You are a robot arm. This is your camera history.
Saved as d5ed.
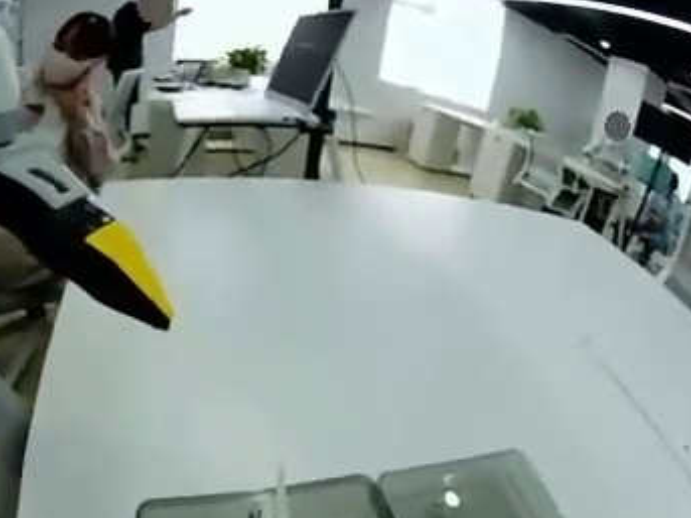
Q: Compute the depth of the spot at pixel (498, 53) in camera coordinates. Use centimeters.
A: 483.6
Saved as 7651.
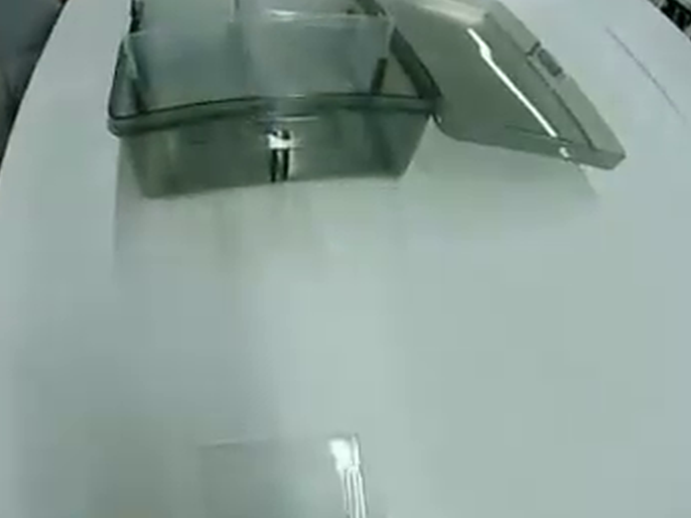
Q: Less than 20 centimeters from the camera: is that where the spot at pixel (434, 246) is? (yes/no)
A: yes
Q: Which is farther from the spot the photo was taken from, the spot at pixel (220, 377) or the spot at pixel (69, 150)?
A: spot at pixel (69, 150)
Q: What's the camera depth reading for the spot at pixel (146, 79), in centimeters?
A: 15.7
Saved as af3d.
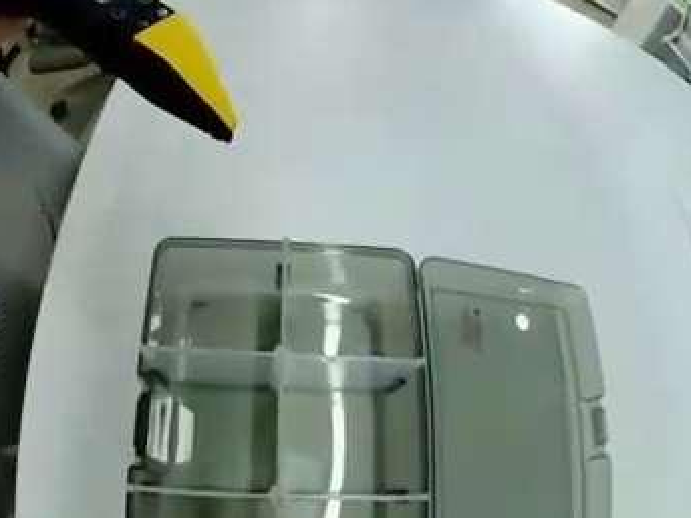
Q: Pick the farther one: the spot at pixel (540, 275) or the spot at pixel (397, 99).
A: spot at pixel (397, 99)
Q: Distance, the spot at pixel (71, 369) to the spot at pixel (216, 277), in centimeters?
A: 9.1
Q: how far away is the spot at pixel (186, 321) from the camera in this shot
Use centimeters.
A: 20.3
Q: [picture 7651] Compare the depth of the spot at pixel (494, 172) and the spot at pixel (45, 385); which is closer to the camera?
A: spot at pixel (45, 385)
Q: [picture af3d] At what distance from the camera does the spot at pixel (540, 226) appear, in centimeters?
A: 28.8
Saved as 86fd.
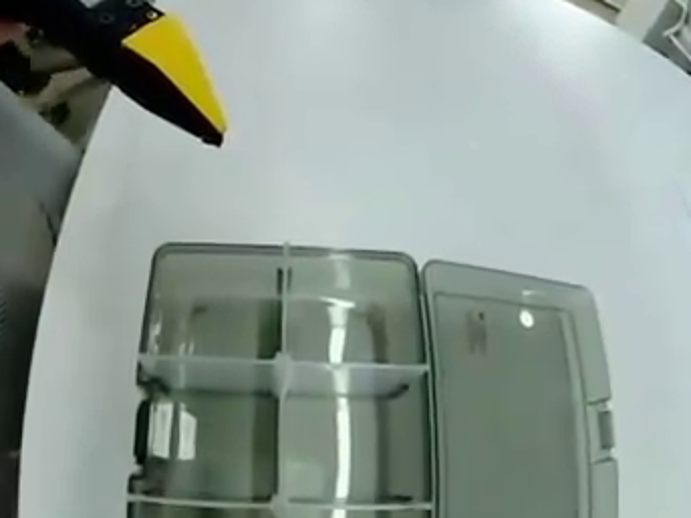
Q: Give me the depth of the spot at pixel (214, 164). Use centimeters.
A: 25.7
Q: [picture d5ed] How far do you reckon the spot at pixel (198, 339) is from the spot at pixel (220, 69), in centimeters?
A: 310.8
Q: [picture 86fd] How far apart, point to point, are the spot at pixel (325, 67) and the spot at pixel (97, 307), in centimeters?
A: 25.1
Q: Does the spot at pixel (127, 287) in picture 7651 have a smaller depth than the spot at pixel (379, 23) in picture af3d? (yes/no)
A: yes
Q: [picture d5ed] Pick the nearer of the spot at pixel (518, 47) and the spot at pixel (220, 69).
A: spot at pixel (220, 69)
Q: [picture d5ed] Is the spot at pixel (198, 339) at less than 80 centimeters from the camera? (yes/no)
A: yes
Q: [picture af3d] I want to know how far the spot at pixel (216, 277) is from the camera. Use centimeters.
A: 20.0
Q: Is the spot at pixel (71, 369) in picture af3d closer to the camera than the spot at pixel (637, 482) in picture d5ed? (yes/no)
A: yes
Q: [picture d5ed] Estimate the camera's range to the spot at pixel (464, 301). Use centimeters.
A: 48.0
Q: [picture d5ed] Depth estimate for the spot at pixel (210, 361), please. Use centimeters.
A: 30.4
